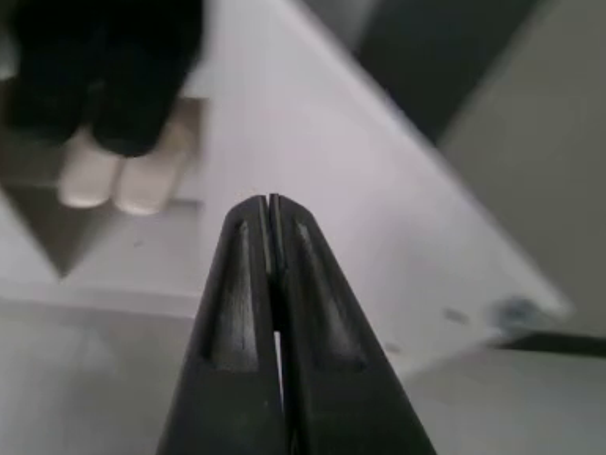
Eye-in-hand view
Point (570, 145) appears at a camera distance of 48.4cm.
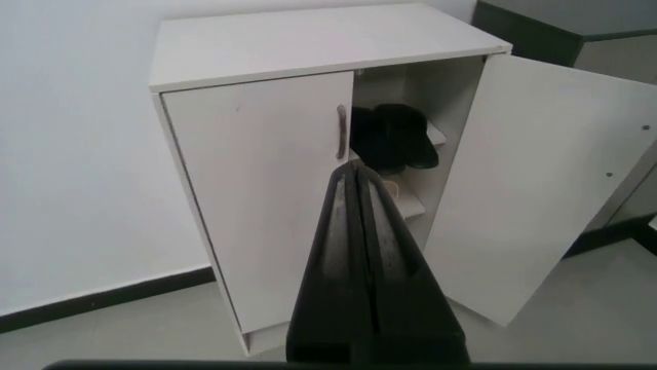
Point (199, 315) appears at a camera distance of 104.3cm.
